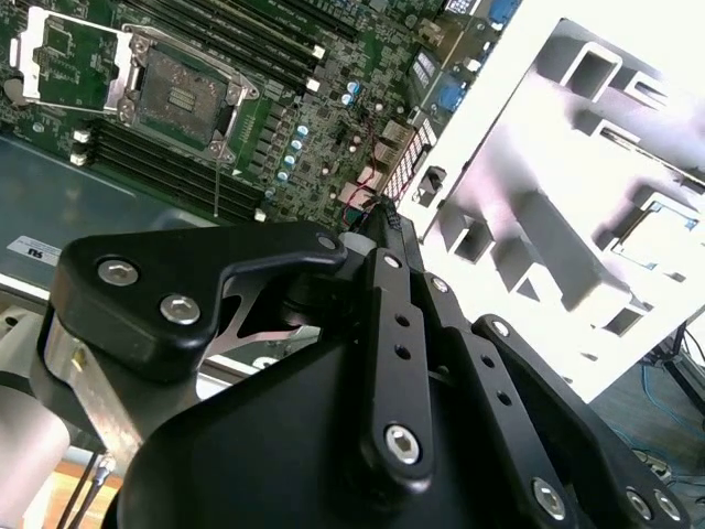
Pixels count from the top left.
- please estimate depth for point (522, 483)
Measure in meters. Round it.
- roughly 0.07 meters
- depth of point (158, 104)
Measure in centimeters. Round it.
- roughly 33 centimeters
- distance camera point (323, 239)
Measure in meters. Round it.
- roughly 0.12 meters
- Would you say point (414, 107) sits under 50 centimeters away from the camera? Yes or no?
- yes
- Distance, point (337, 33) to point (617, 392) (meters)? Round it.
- roughly 1.82 meters
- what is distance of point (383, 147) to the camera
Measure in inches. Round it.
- roughly 13 inches
